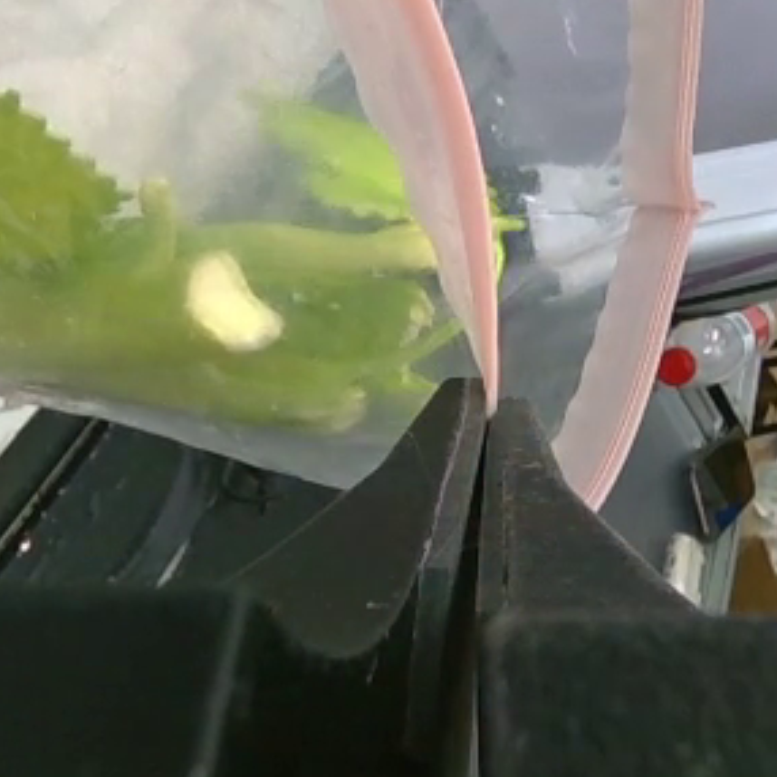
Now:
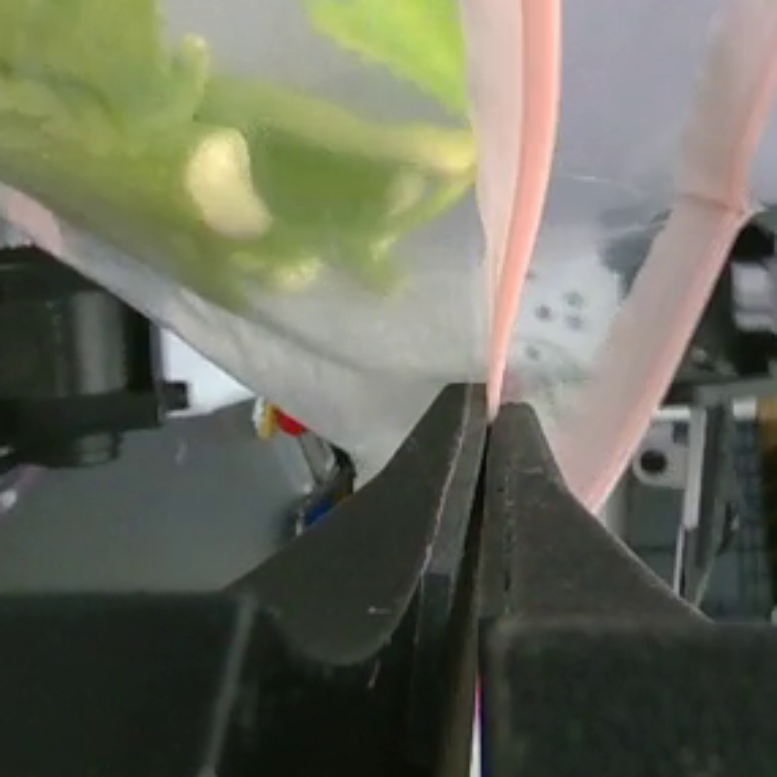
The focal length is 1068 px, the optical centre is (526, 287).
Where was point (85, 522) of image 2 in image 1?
hidden
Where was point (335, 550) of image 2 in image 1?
on the gripper
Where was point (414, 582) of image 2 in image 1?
on the gripper
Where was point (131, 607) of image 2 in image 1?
on the gripper
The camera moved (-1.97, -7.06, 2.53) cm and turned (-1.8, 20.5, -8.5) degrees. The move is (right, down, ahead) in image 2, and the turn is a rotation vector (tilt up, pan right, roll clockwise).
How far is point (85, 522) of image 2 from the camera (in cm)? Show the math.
Same point in image 1: hidden, so can't triangulate
Estimated depth ≈ 61.8 cm
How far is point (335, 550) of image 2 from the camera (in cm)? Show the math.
Same point in image 1: it moves with the camera, so can't triangulate
Estimated depth ≈ 8.8 cm
